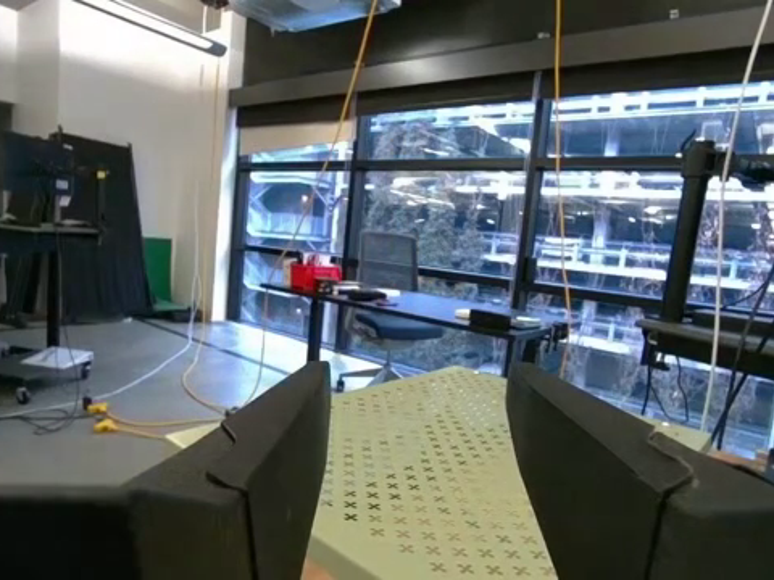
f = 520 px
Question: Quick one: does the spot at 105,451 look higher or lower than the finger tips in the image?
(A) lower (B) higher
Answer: A

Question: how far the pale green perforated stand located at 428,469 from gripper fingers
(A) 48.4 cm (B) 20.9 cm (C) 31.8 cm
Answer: B

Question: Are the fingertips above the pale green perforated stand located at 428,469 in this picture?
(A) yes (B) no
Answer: A

